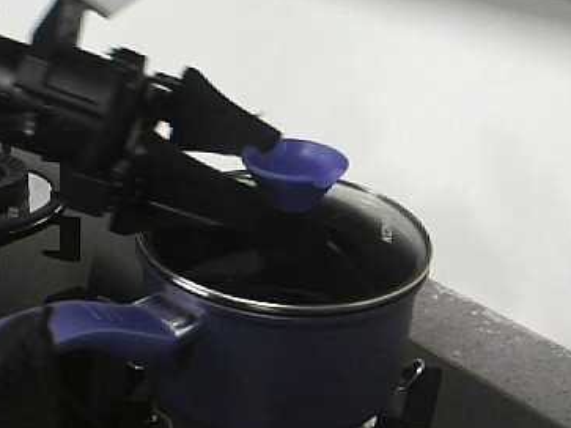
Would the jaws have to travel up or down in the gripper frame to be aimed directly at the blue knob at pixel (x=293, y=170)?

Move down.

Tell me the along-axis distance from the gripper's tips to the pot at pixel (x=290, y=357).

Approx. 22.8 centimeters.

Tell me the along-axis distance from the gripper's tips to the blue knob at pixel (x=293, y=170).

Approx. 29.8 centimeters.

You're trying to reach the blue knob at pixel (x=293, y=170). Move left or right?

It's left for the blue knob at pixel (x=293, y=170).

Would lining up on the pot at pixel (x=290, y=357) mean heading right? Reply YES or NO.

NO.

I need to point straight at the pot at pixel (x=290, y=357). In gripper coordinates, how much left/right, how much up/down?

The gripper should go 2.4 centimeters to the left and 16.2 centimeters down.

